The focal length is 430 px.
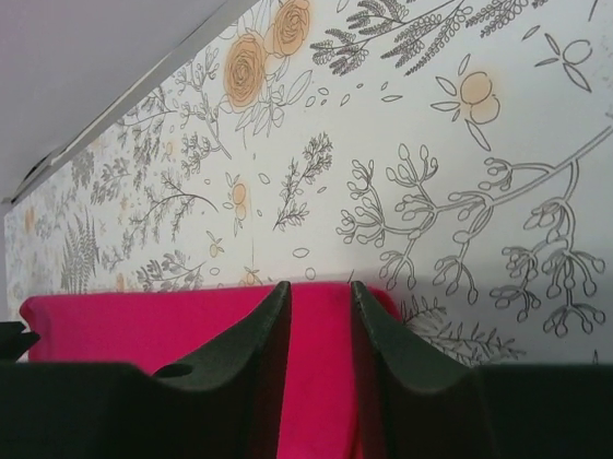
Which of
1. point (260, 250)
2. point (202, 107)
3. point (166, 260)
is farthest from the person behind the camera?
point (166, 260)

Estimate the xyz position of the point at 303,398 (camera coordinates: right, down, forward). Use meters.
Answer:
(-0.001, 0.077, 0.195)

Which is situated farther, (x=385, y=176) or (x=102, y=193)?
(x=102, y=193)

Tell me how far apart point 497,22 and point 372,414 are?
11.8 centimetres

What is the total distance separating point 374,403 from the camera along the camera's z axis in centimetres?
7.7

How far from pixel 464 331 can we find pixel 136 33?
279 mm

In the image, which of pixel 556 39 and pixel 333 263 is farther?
pixel 333 263

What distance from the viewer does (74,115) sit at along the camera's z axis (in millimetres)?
423

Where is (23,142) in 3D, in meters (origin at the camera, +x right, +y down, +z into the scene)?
(-0.325, -0.100, 0.502)

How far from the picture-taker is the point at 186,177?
281 millimetres

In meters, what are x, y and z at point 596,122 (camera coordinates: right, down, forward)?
(0.076, -0.028, 0.109)

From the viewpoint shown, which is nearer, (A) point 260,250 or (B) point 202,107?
(A) point 260,250

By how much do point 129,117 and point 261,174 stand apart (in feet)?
0.630

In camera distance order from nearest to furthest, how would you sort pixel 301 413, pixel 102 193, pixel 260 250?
pixel 301 413 → pixel 260 250 → pixel 102 193

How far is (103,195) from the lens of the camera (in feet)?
1.336

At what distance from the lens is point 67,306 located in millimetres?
494

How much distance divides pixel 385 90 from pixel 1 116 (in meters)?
0.412

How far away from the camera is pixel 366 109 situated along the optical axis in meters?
0.168

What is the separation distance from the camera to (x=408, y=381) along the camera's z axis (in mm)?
62

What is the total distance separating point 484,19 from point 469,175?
0.159 feet

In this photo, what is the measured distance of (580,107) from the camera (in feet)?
0.366

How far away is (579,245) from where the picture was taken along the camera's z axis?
11.2 centimetres

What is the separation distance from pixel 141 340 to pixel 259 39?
0.243m
